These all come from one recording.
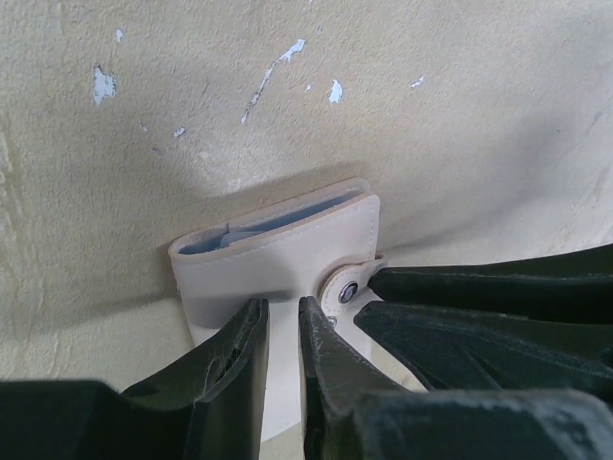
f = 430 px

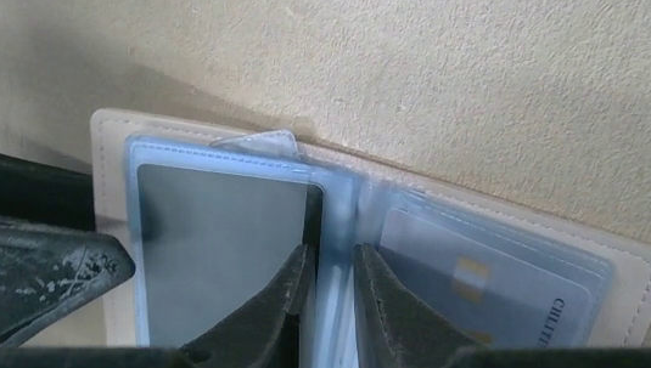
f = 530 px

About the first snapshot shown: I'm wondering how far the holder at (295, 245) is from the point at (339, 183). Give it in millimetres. 32
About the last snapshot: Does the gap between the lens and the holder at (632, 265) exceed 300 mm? No.
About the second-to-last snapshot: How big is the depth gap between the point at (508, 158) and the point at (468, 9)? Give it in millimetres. 61
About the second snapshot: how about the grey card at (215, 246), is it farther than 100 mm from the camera Yes.
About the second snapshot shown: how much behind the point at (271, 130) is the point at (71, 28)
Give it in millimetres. 28
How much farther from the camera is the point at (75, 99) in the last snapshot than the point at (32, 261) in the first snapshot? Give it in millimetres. 77
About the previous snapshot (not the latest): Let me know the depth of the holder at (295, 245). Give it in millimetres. 145
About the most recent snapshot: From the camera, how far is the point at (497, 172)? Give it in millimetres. 126
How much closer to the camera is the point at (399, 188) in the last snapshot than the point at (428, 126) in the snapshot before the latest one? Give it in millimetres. 34
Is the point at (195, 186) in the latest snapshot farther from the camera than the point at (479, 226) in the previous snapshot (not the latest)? No.
